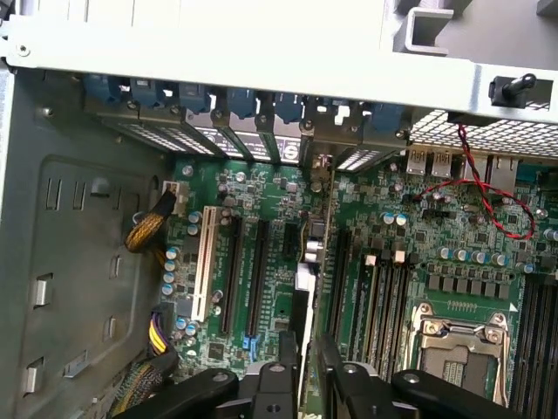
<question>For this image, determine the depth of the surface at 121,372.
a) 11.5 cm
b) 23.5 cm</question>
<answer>b</answer>
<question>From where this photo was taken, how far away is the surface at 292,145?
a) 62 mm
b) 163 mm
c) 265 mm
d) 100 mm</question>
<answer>c</answer>
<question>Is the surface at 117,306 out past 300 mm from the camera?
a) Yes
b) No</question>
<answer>b</answer>
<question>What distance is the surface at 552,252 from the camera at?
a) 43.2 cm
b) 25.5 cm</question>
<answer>b</answer>
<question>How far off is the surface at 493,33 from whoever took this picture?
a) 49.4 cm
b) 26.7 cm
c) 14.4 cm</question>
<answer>b</answer>
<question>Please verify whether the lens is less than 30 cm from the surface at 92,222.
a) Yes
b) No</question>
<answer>a</answer>
